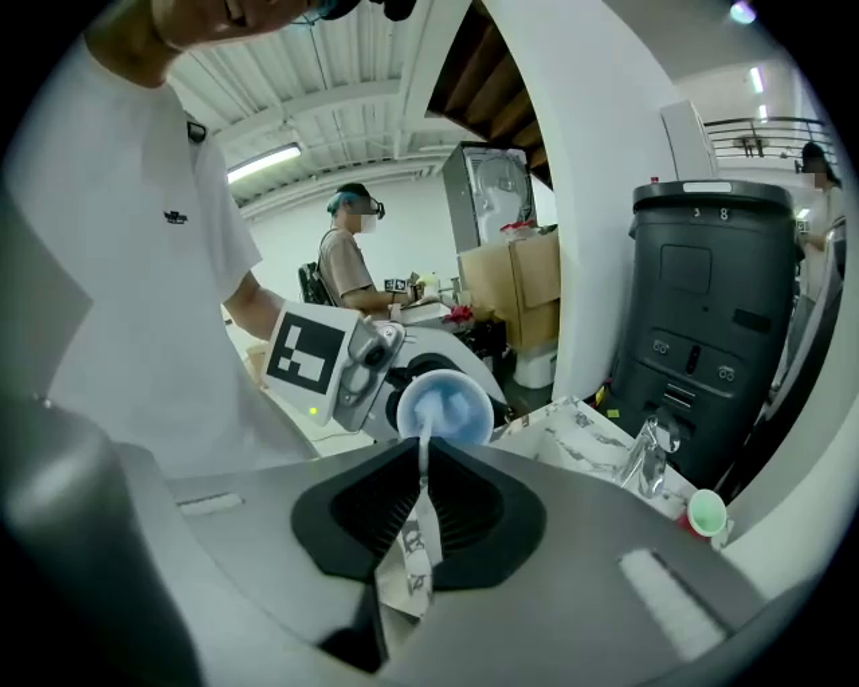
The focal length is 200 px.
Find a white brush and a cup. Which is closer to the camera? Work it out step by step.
White brush: pixel (424, 459), depth ≈ 10.2 cm
Cup: pixel (448, 404), depth ≈ 16.9 cm
Depths: 10.2 < 16.9
Answer: white brush
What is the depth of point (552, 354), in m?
1.130
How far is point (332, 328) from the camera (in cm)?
14.1
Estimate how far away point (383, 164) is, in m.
2.408
